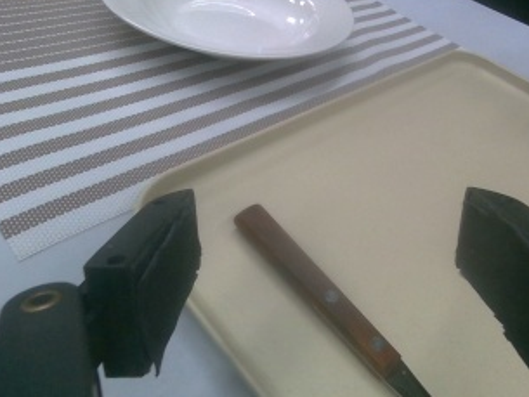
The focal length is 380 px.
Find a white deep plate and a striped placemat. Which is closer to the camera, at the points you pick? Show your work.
White deep plate: pixel (262, 19), depth ≈ 36.0 cm
Striped placemat: pixel (75, 106), depth ≈ 24.0 cm
Comparison: 24.0 < 36.0
Closer to the camera: striped placemat
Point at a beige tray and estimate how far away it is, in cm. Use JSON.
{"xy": [359, 174], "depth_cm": 24.3}
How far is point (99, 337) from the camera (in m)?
0.066
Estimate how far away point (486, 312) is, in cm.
19.1
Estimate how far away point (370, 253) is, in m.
0.203
